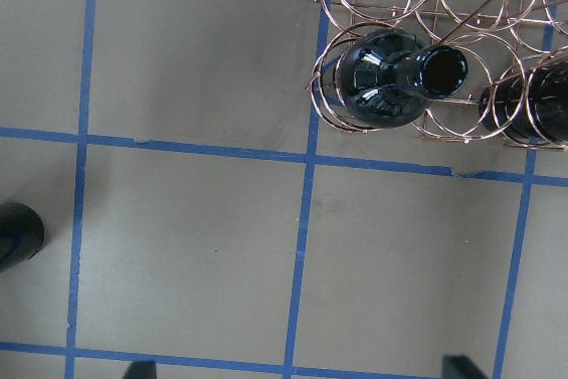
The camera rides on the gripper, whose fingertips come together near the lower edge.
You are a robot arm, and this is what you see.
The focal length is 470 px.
Measured from the fingertips, the near-black wine bottle at (392, 74) is 195 millimeters away.
